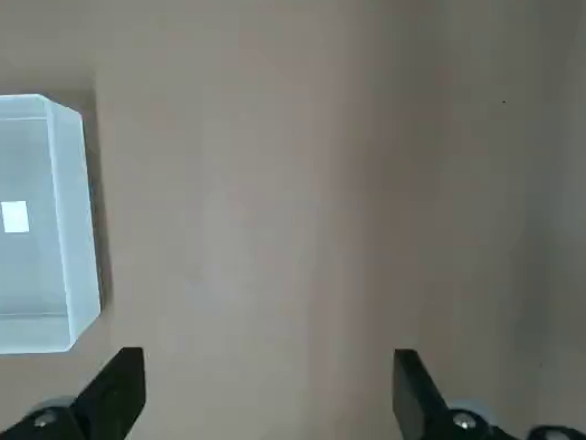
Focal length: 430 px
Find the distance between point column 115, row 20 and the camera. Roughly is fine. approximately 59 cm
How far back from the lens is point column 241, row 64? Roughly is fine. approximately 60 cm
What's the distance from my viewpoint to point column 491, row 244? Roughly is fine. approximately 63 cm
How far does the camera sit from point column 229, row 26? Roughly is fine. approximately 59 cm
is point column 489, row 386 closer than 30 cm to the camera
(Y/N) N
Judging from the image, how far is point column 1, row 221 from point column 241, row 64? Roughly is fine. approximately 42 cm
